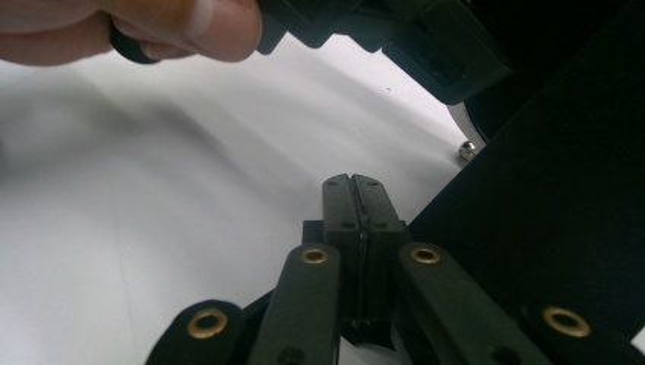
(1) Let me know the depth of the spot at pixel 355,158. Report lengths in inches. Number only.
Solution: 6.8
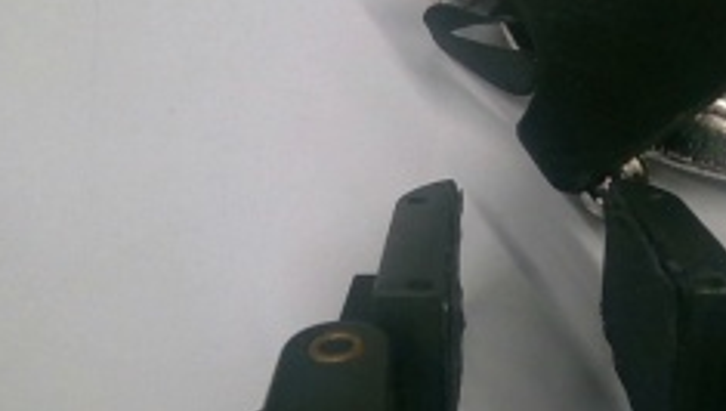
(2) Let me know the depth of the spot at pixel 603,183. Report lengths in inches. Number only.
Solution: 4.3
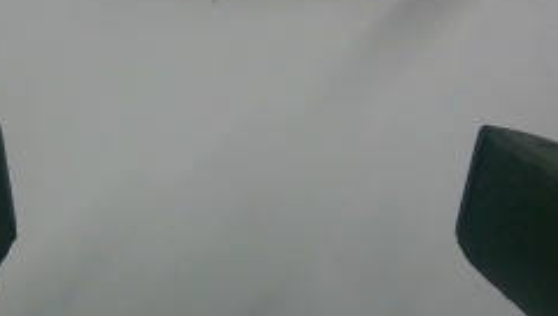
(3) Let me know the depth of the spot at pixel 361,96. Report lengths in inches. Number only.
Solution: 7.7
